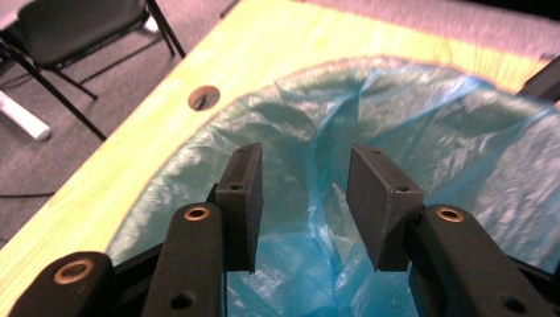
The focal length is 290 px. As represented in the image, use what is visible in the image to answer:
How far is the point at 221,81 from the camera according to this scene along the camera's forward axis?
1.417 feet

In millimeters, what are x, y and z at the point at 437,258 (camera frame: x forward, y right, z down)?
(60, 33, 21)

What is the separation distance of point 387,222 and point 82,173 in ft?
1.398

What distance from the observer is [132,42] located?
1.457m

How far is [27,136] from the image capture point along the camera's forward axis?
1.271 m

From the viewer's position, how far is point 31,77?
1.450m

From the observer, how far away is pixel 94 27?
2.766ft

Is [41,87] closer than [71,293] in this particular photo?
No

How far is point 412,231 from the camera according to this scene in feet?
0.238

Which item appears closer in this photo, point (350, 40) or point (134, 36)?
point (350, 40)

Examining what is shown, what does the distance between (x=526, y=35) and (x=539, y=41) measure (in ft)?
0.170

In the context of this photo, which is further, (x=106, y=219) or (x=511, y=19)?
(x=511, y=19)

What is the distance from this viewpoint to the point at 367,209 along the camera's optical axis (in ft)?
0.295

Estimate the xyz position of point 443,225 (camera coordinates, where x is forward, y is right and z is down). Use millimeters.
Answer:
(67, 38, 16)

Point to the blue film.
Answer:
(330, 198)

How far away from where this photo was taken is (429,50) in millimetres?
403

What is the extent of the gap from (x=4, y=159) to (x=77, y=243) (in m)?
1.300

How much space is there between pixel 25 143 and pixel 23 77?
446mm
